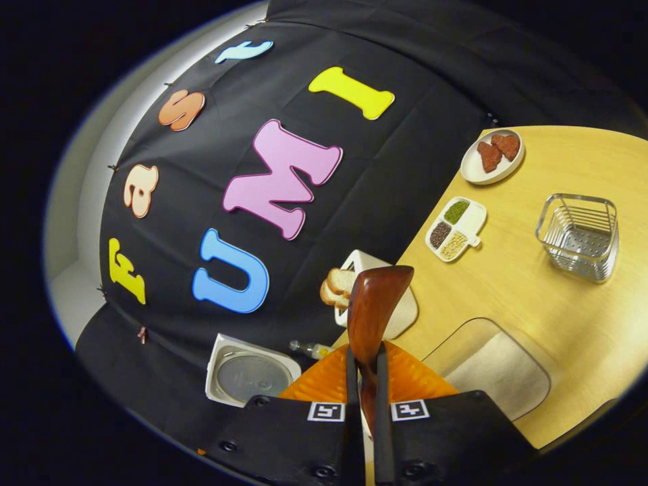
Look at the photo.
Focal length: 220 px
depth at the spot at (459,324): 32 cm
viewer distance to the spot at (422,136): 61 cm
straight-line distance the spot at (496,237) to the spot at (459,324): 21 cm
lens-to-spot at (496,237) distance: 32 cm
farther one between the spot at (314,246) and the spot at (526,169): the spot at (314,246)
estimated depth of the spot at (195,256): 74 cm
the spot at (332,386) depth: 8 cm
